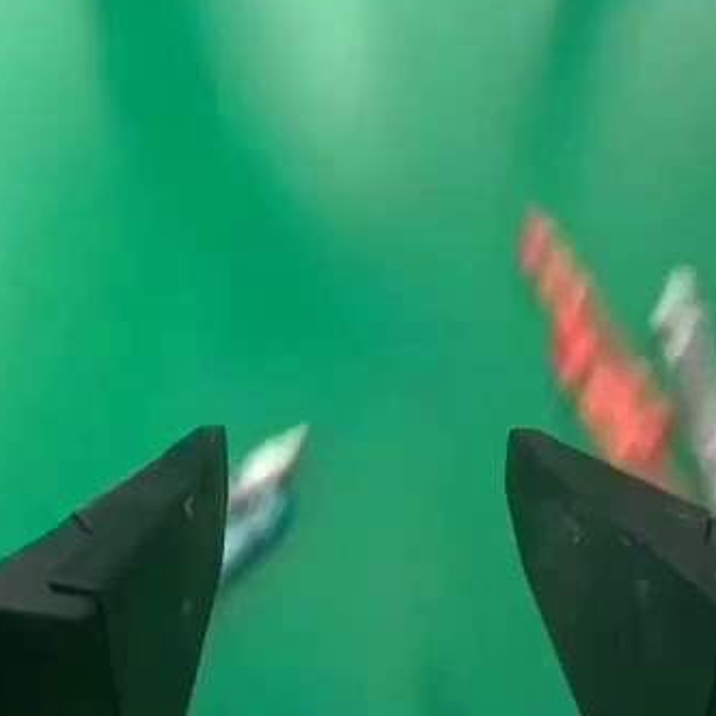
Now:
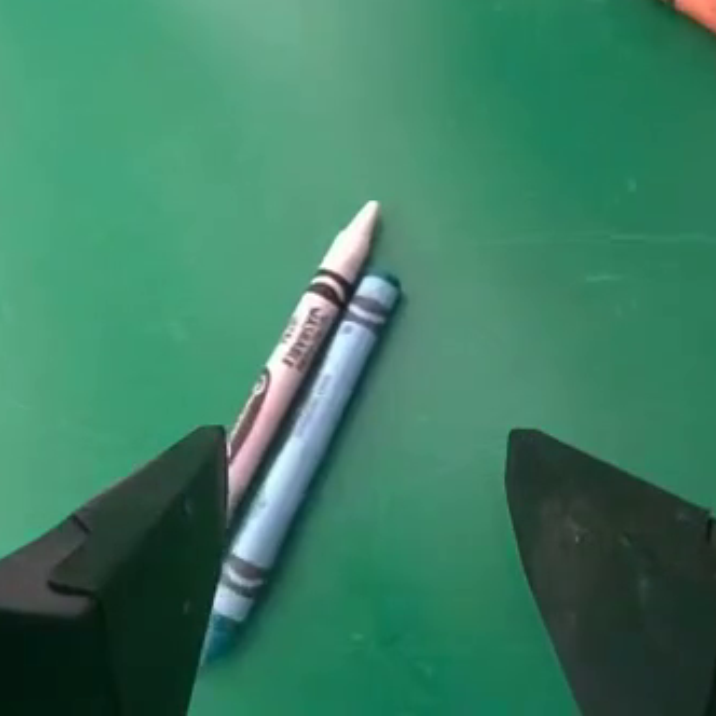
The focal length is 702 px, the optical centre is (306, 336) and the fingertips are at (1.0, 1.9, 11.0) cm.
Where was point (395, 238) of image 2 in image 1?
[312, 463]
